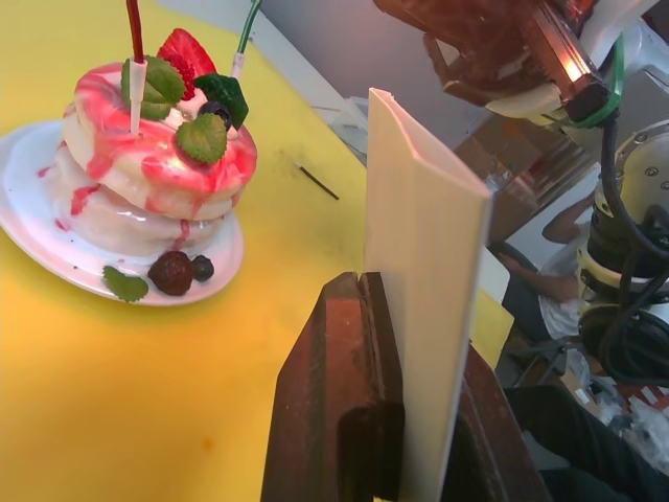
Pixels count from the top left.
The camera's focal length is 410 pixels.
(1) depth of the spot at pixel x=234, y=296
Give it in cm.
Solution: 22.7 cm
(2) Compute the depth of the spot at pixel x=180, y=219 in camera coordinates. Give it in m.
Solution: 0.185 m
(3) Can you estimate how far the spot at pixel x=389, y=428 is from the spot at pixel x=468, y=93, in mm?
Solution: 160 mm
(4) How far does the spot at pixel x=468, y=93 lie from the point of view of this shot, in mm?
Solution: 177 mm
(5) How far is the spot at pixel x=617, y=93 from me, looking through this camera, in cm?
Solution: 17.3 cm
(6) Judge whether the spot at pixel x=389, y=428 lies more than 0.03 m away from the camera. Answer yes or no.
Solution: yes
